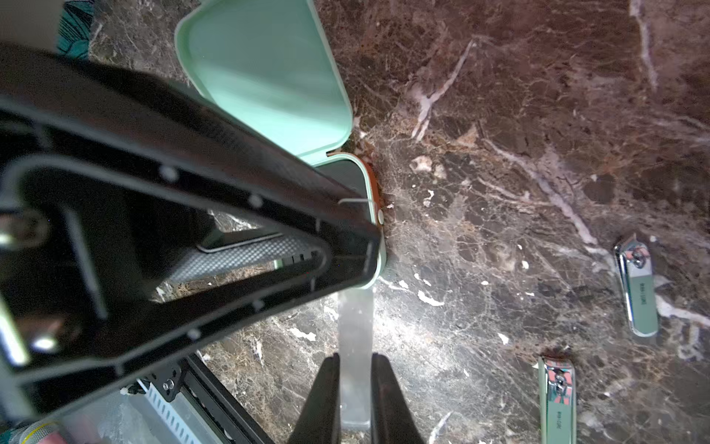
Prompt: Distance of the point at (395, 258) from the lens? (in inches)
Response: 8.3

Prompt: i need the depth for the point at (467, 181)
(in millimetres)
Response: 185

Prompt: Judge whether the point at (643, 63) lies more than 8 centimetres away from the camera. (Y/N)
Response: Y

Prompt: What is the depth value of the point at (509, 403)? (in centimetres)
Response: 18.8

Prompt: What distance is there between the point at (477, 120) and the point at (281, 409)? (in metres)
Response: 0.326

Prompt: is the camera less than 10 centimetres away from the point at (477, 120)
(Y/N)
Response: N

